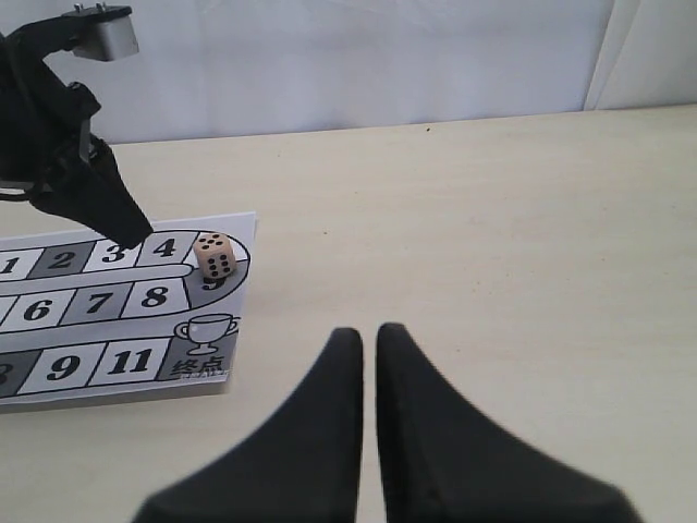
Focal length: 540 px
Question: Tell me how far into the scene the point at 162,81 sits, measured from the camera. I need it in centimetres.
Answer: The depth is 65 cm.

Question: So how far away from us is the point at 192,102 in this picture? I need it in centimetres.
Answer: 66 cm, roughly.

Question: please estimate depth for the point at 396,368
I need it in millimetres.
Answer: The depth is 93 mm.

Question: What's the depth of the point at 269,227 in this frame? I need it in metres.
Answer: It's about 0.51 m away.

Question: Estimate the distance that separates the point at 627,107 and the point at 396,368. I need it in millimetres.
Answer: approx 696 mm

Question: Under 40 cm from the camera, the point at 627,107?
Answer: no

